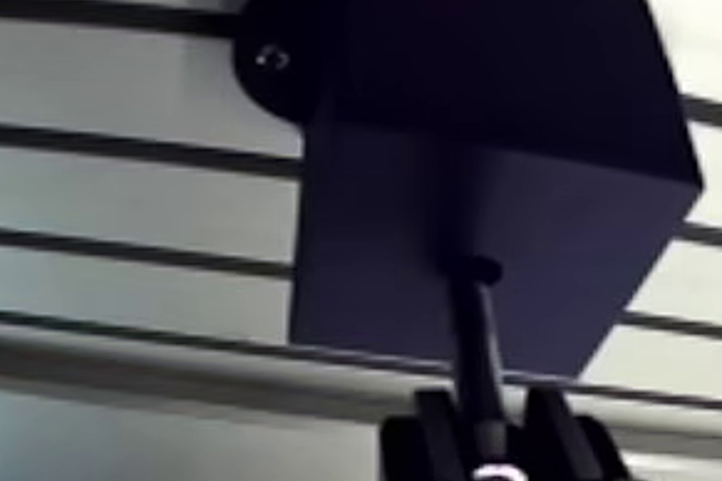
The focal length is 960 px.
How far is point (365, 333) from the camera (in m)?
0.221
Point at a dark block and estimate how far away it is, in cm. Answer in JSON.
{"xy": [497, 145], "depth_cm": 17.3}
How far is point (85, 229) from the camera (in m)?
0.305
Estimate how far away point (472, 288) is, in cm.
19.4
